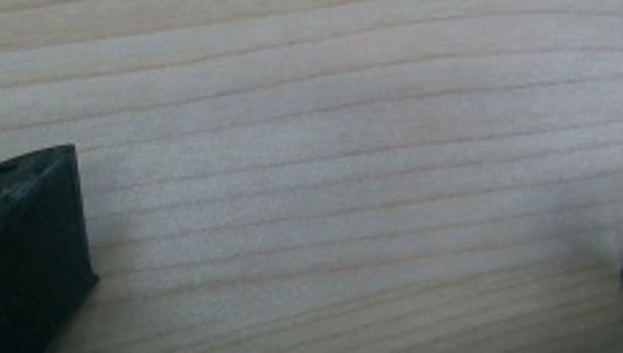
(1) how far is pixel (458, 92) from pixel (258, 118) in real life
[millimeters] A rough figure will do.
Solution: 39 mm
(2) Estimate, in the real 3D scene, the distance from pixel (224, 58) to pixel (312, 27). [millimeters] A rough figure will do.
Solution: 19 mm
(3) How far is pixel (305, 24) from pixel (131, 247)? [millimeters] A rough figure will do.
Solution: 56 mm
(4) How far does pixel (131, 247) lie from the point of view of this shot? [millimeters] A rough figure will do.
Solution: 96 mm
